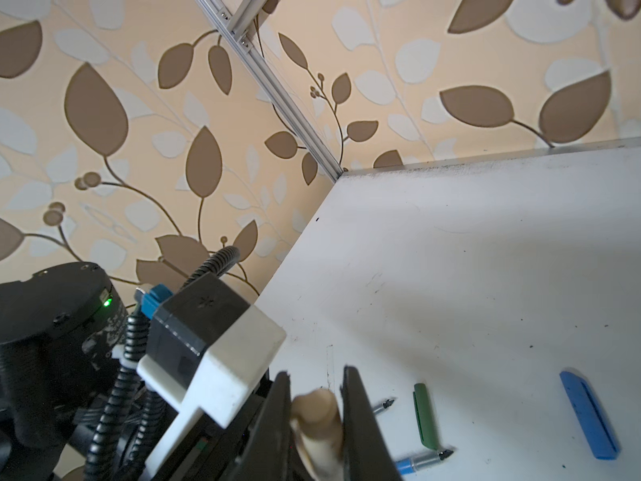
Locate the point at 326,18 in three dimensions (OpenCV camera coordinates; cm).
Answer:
(1.1, -37.1, 47.1)

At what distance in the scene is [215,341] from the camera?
99 mm

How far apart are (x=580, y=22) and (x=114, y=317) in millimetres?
515

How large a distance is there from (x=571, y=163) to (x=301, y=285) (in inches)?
18.76

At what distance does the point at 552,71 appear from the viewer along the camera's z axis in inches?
13.82

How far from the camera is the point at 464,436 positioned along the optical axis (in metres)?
0.273

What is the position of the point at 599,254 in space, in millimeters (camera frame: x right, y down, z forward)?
(296, 13, 291)

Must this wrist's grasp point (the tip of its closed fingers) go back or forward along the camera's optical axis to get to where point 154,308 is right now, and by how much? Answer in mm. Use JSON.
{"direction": "forward", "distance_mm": 20}

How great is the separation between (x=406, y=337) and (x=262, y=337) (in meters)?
0.309

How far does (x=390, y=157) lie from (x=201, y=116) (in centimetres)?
45.5

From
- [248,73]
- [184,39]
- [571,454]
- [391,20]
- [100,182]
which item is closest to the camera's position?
[571,454]

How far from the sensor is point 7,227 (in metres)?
0.455

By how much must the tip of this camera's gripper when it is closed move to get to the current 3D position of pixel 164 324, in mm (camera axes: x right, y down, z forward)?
(-55, -19, 3)

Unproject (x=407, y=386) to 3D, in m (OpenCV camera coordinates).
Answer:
(0.105, 0.165, 0.333)

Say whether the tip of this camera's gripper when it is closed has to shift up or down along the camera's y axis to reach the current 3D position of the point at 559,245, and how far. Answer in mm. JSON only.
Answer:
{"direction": "up", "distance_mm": 43}

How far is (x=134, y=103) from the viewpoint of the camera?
535 mm

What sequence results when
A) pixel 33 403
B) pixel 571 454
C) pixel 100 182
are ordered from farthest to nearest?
1. pixel 100 182
2. pixel 571 454
3. pixel 33 403

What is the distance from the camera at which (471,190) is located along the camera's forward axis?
1.474 feet

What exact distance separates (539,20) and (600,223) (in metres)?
0.235

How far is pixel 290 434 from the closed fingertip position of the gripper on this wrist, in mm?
15

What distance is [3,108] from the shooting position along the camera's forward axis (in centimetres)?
43.4

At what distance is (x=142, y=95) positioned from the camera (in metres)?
0.542

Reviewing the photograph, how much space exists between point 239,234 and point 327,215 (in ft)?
0.769

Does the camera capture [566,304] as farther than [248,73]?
No

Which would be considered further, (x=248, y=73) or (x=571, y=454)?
(x=248, y=73)

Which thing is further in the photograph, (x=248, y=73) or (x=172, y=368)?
(x=248, y=73)

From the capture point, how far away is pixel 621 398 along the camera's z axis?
22.6 cm
